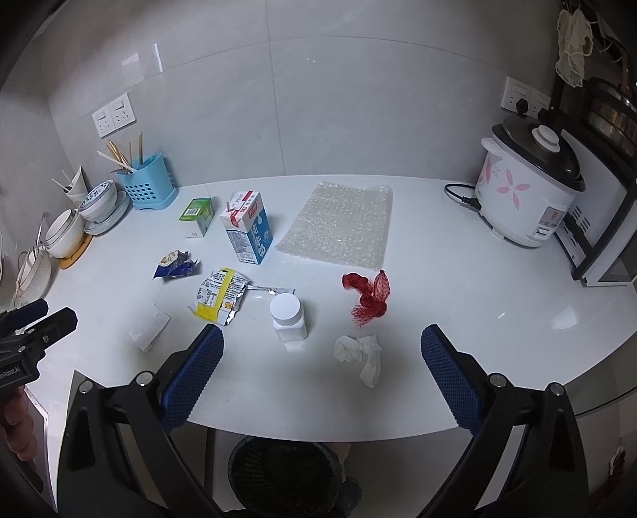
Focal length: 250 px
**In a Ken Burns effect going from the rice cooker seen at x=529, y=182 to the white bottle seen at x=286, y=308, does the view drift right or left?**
left

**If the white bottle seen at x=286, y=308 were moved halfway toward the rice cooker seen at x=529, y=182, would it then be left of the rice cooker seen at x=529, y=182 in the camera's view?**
yes

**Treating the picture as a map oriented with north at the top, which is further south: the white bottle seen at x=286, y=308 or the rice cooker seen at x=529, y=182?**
the white bottle

